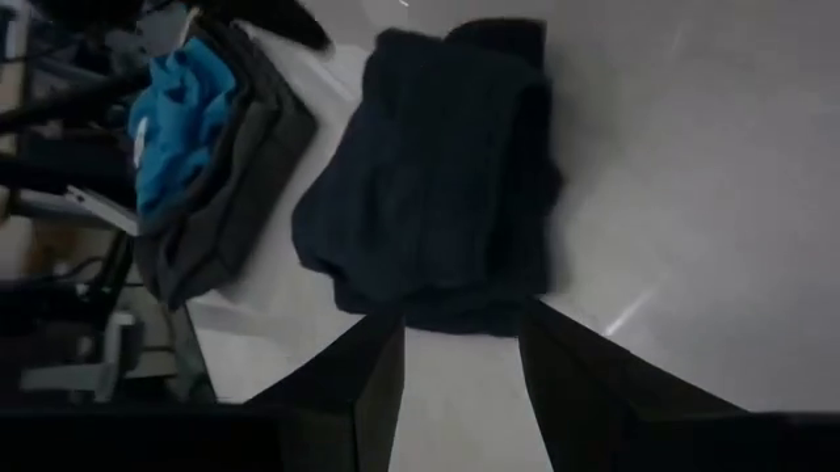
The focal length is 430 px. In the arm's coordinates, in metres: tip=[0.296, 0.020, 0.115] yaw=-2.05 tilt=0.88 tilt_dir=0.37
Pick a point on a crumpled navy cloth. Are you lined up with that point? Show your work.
Crumpled navy cloth: at (441, 182)
Spot straight below the gripper: (625, 311)
Gap right in the picture ≈ -0.064 m
Gap up in the picture ≈ 0.063 m
Picture right, in the arm's axes = (cos(yaw), sin(yaw)) = (cos(-2.05), sin(-2.05)) = (-0.461, -0.887)
Picture up, in the arm's axes = (-sin(yaw), cos(yaw)) = (0.887, -0.461)
Move = gap right × picture right + gap up × picture up = -0.064 × (-0.461, -0.887) + 0.063 × (0.887, -0.461) = (0.085, 0.028) m
New position = tip + move = (0.296, 0.020) + (0.085, 0.028) = (0.381, 0.048) m
Distance to move = √(0.085² + 0.028²) = 0.089 m
Lined up (within 0.02 m)? 0.089 ≥ 0.02, so no
